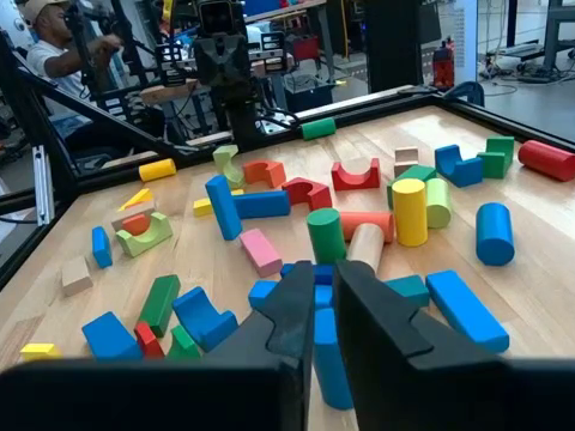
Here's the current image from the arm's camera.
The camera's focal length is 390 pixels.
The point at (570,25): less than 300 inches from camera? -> yes
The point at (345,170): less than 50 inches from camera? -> yes
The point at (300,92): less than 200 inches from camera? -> yes
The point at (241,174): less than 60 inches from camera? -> yes
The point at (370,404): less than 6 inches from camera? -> yes
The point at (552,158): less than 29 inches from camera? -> yes
